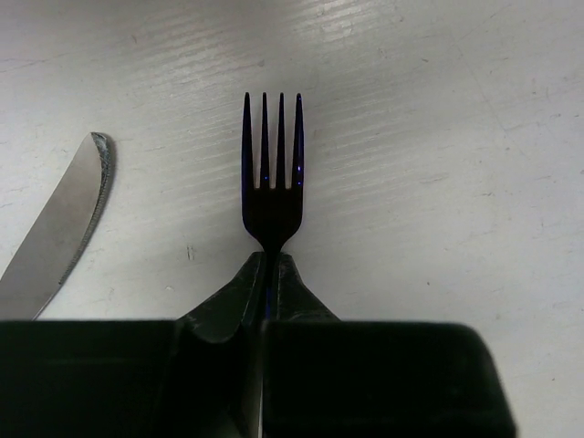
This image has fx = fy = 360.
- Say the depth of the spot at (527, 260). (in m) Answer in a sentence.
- In this image, the depth of the spot at (527, 260) is roughly 0.156 meters.
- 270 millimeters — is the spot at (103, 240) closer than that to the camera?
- yes
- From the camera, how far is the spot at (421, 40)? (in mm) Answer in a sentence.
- The estimated depth of the spot at (421, 40) from the camera is 122 millimeters.
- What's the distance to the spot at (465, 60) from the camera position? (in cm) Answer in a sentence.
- From the lens, the spot at (465, 60) is about 12.5 centimeters away.
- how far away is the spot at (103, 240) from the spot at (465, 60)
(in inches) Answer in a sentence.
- The distance separating the spot at (465, 60) and the spot at (103, 240) is roughly 6.0 inches.
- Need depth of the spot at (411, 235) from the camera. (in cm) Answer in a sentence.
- The spot at (411, 235) lies at roughly 14.9 centimeters from the camera.
